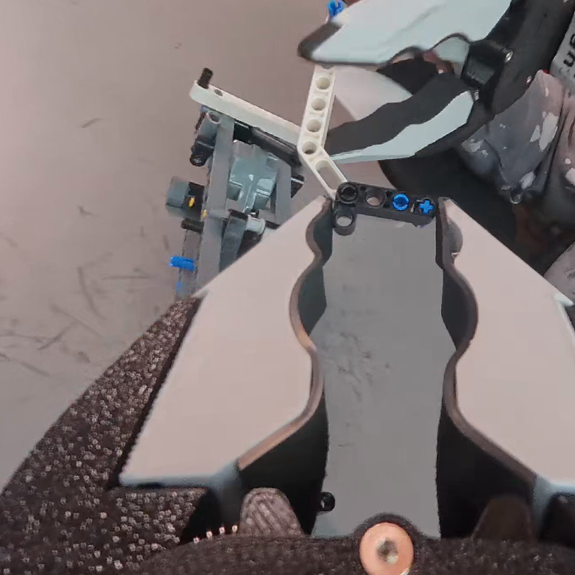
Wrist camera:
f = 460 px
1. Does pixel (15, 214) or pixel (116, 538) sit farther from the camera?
pixel (15, 214)
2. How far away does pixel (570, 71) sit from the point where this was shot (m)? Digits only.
0.209
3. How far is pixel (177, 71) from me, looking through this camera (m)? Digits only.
0.341
